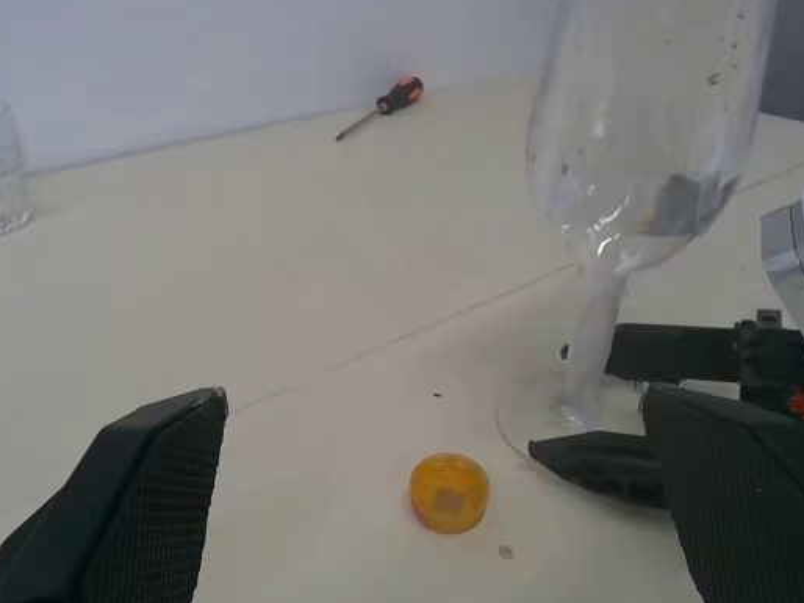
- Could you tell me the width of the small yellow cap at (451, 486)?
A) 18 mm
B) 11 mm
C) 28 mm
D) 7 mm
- C) 28 mm
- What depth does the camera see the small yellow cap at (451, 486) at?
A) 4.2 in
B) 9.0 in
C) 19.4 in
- B) 9.0 in
